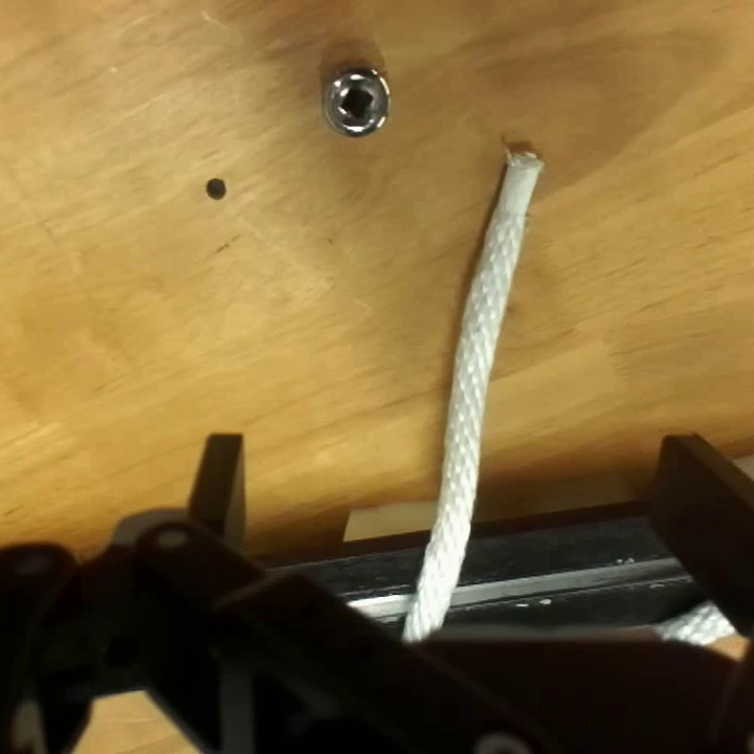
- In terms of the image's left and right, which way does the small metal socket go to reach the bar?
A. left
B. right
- B
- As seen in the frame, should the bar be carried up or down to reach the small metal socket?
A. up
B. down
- A
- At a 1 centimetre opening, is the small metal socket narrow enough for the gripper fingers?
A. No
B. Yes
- A
